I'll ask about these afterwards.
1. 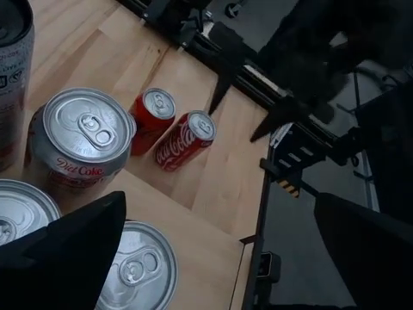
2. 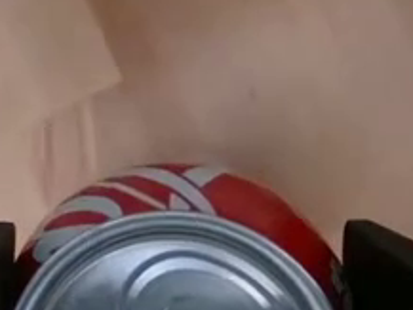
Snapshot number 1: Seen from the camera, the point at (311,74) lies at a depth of 29.1 cm.
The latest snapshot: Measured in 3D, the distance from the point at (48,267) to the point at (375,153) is 13.6 cm.
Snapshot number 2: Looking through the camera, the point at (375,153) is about 20.8 cm away.
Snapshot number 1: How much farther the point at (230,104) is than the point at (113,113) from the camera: 51.4 cm.
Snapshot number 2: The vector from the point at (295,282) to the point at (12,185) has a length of 15.1 cm.
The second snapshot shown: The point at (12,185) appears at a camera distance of 22.4 cm.
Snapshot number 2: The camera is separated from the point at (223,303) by 10.1 cm.
